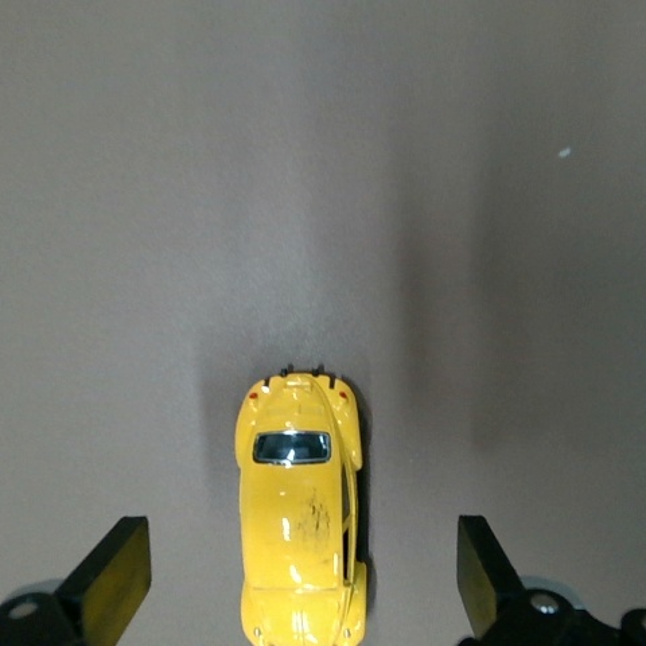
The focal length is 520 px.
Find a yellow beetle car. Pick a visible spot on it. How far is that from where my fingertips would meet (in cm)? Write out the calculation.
Where the fingertips would meet: pixel (305, 526), depth ≈ 16.4 cm
Yellow beetle car: pixel (299, 458), depth ≈ 17.2 cm
Forward = object depth - fingertip depth = 17.2 - 16.4 = 0.8 cm
Right of the fingertips ≈ -0.2 cm
Down from the fingertips ≈ -2.0 cm
Distance = √(forward² + right² + down²) = √(0.8² + (-0.2)² + (-2.0)²) = 2.2 cm
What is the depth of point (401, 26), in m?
0.175
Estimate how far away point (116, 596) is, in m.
0.128
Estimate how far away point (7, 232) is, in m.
0.192
